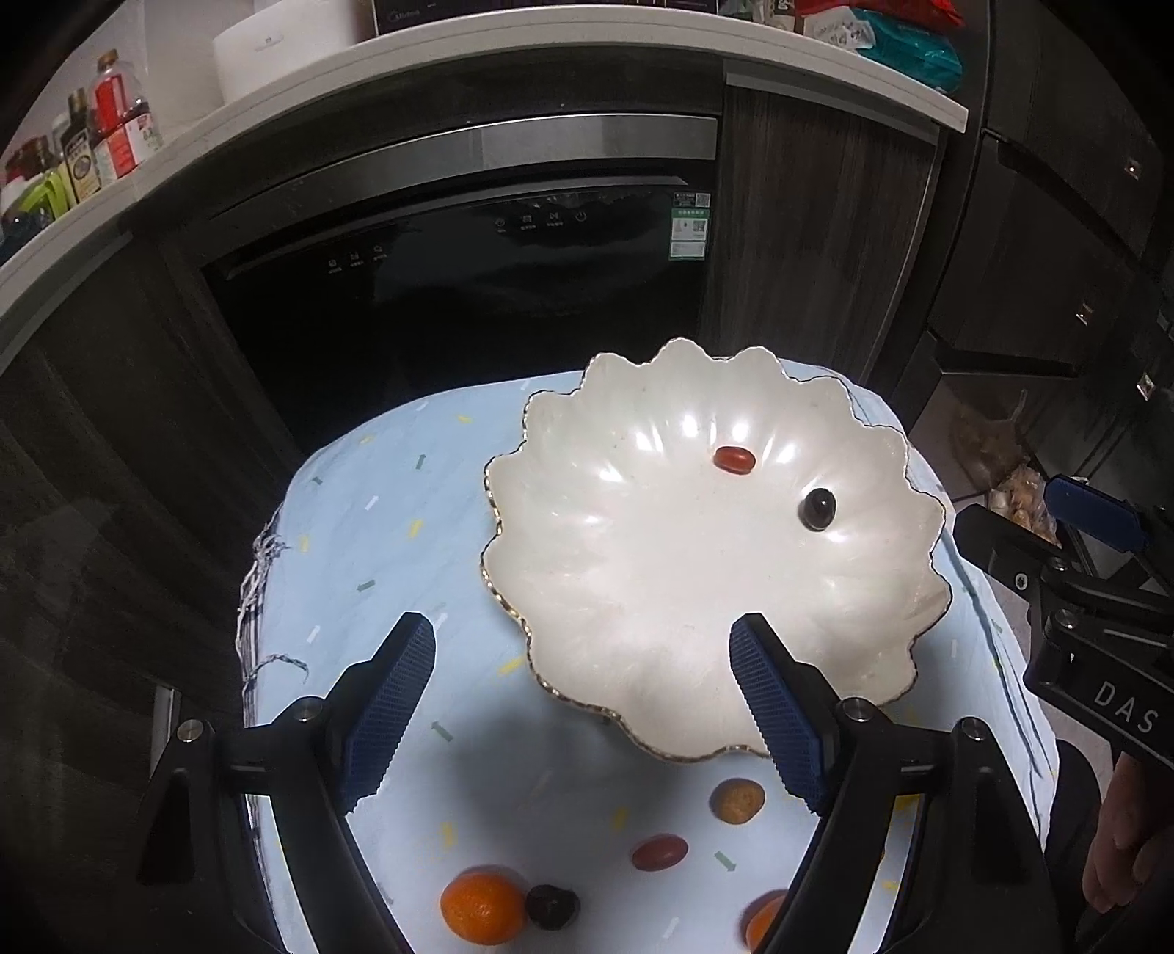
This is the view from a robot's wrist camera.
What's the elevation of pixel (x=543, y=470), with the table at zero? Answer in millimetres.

42 millimeters

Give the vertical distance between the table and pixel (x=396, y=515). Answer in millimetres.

0 millimeters

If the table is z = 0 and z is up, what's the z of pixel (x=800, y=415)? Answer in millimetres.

44 millimeters

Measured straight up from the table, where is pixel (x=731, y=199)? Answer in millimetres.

126 millimeters

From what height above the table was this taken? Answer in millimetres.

262 millimeters

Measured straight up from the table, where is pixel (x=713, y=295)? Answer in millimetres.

0 millimeters

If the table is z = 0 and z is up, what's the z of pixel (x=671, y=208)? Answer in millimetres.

112 millimeters

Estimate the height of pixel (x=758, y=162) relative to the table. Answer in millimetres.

175 millimeters

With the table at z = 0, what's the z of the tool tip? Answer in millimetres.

136 millimeters

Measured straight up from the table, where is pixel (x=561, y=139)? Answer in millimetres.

194 millimeters

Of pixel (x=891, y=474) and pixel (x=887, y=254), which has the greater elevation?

pixel (x=887, y=254)

